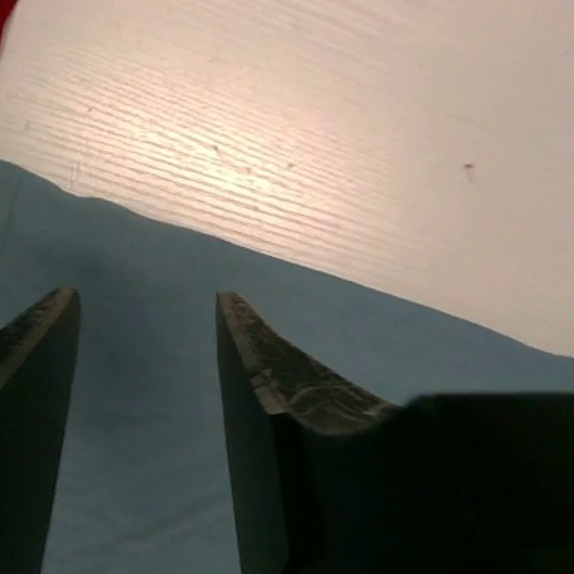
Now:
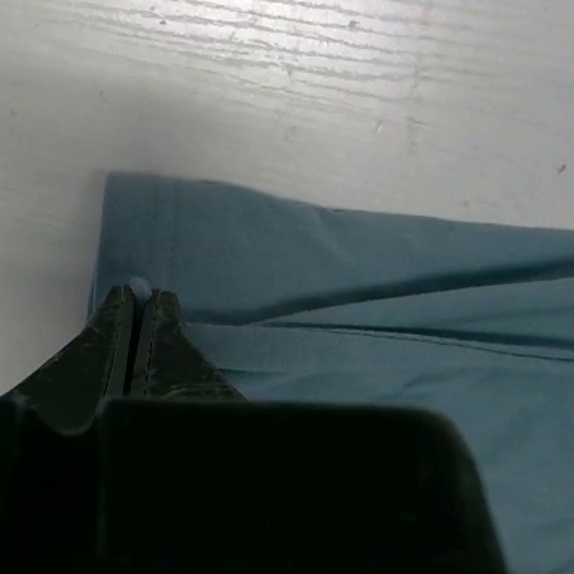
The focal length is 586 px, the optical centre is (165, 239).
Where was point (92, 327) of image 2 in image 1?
on the gripper
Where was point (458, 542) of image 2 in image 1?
on the gripper
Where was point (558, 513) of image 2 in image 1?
out of view
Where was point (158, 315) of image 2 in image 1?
on the gripper
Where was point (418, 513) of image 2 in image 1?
on the gripper
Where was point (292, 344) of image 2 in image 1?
hidden
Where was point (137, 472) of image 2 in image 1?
on the gripper
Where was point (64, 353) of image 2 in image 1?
on the gripper
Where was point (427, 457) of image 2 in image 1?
on the gripper
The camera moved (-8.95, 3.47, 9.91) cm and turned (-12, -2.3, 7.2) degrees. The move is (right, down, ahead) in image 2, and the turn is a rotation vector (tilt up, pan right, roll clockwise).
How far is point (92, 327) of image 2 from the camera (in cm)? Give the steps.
Same point in image 1: it moves with the camera, so can't triangulate
Depth: about 11.3 cm
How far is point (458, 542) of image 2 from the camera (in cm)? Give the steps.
Same point in image 1: it moves with the camera, so can't triangulate
Depth: about 3.0 cm
